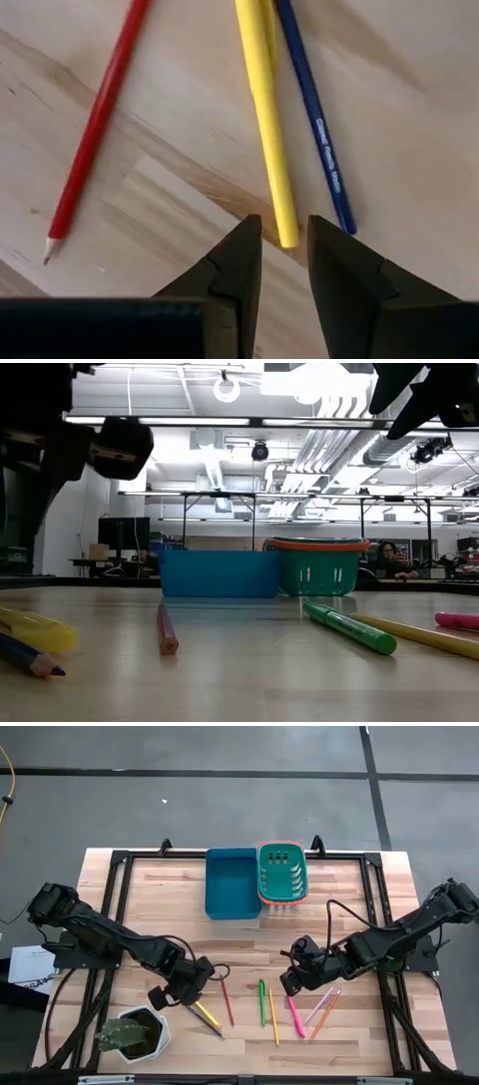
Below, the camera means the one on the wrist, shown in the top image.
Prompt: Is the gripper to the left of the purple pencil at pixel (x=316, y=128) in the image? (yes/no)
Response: Yes.

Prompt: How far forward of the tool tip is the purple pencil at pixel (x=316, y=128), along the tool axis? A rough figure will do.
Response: 7 centimetres ahead.

